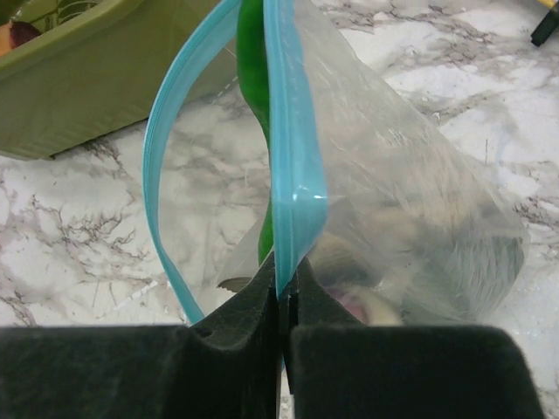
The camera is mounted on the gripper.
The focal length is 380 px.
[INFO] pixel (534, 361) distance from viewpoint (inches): 10.6
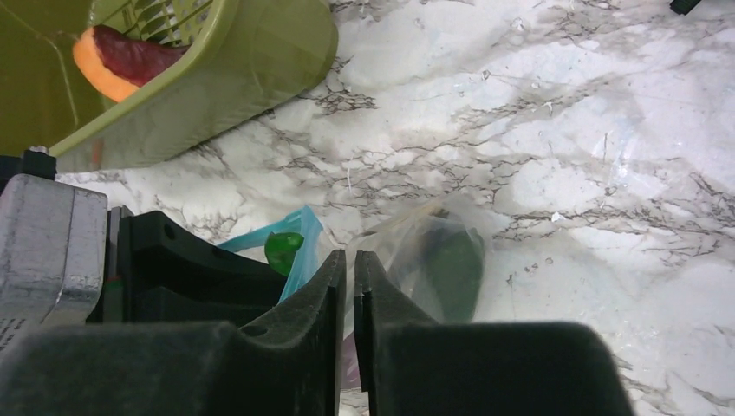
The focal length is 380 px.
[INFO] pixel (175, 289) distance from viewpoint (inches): 7.2
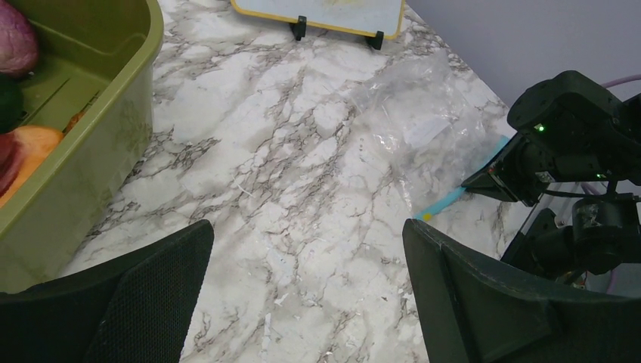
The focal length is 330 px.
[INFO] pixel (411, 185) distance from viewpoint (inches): 19.5
